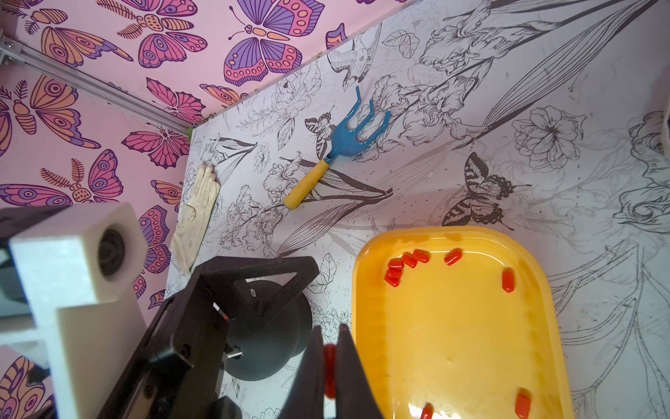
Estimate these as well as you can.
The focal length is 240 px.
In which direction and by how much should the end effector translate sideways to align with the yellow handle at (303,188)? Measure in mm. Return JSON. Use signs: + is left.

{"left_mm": 45}

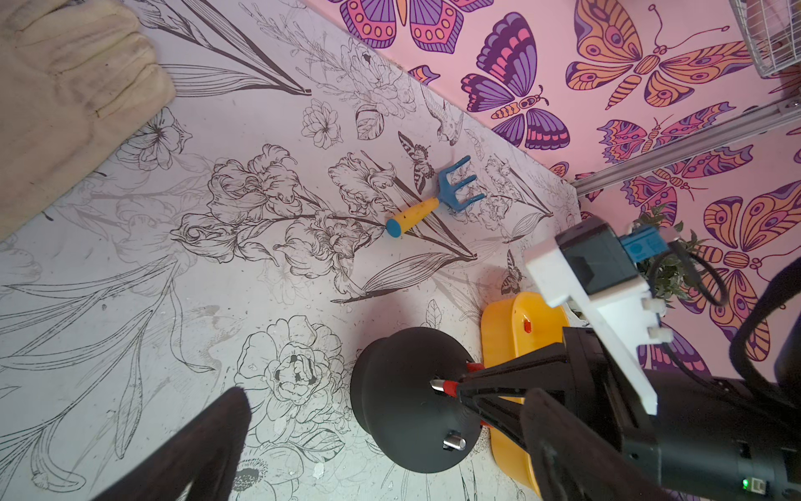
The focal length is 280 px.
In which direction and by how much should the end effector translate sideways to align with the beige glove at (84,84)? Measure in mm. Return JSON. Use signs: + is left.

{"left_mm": 243}

